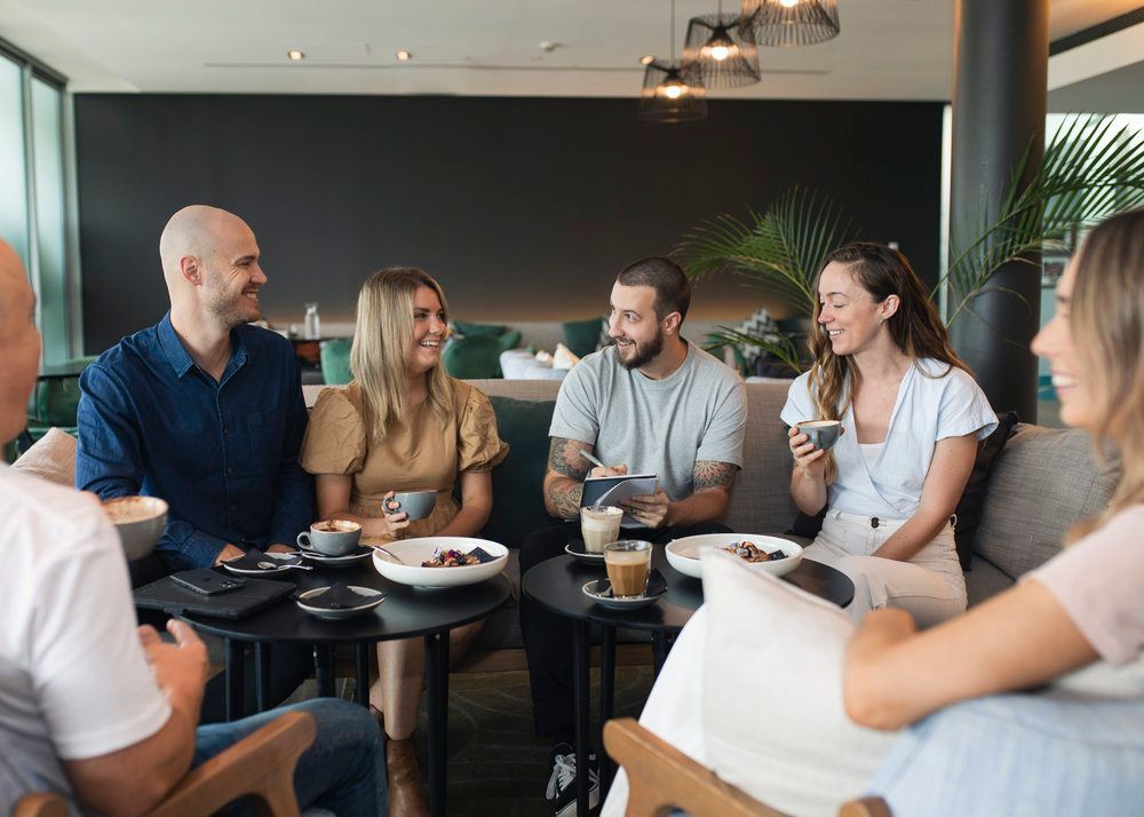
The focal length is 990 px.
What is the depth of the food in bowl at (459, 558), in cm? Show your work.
Edges: (421, 563), (498, 557)
Real size: about 15.3 cm
Size in the image = sqrt((498 - 421)^2 + (563 - 557)^2) = 77 px
Depth = focal length * real size / size in the image = 990 * 15.3 / 77 = 196.7 cm
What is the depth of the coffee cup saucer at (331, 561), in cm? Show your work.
Edges: (302, 560), (371, 554)
Real size: about 14.5 cm
Size in the image = sqrt((371 - 302)^2 + (560 - 554)^2) = 69 px
Depth = focal length * real size / size in the image = 990 * 14.5 / 69 = 208.0 cm
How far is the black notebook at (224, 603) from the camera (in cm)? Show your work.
Edges: (133, 597), (288, 598)
Real size: about 28.0 cm
Size in the image = sqrt((288 - 133)^2 + (598 - 597)^2) = 155 px
Depth = focal length * real size / size in the image = 990 * 28.0 / 155 = 178.8 cm
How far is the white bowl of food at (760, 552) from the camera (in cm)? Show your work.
Edges: (665, 555), (804, 552)
Real size: about 28.5 cm
Size in the image = sqrt((804 - 665)^2 + (555 - 552)^2) = 139 px
Depth = focal length * real size / size in the image = 990 * 28.5 / 139 = 203.0 cm
